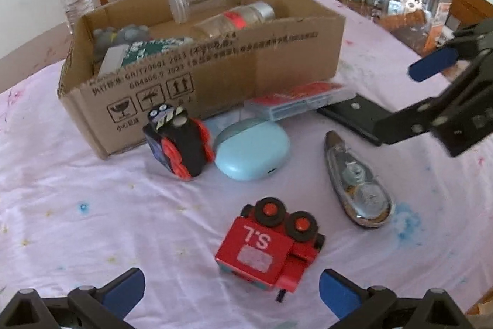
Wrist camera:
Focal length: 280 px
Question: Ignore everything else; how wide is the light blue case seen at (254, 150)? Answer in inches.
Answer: roughly 2.2 inches

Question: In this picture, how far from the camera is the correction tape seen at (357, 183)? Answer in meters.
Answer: Depth: 0.184 meters.

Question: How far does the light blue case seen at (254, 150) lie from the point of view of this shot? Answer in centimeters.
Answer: Close to 18.9 centimeters.

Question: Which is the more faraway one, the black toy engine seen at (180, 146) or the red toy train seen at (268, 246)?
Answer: I think the black toy engine.

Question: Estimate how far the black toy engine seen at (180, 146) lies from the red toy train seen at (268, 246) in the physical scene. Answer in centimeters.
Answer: Around 8.2 centimeters, point to point.

